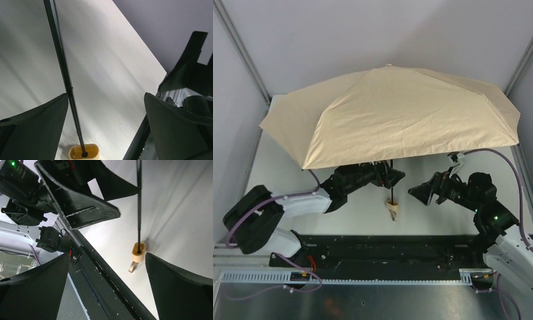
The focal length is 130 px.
true distance the thin black shaft near (63, 66) to the point at (97, 143) (cm): 22.5
excess range of the point at (123, 137) relative to the thin black shaft near (63, 66) (cm): 21.3
the point at (103, 147) distance from viewpoint (cm): 28.9
camera depth of the point at (190, 130) (cm): 6.6
estimated depth of the point at (178, 90) (cm): 60.9
nearer to lens (the point at (143, 62) / the point at (68, 22)): point at (68, 22)
